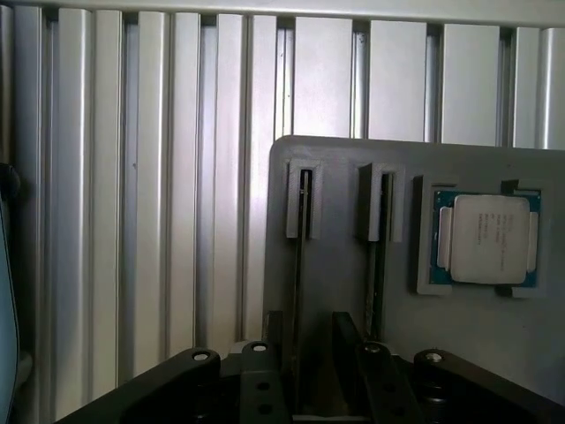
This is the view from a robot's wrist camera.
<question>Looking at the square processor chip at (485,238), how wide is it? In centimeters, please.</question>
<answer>About 5.0 centimeters across.</answer>
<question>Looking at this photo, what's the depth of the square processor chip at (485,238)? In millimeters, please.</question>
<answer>It's about 164 millimeters away.</answer>
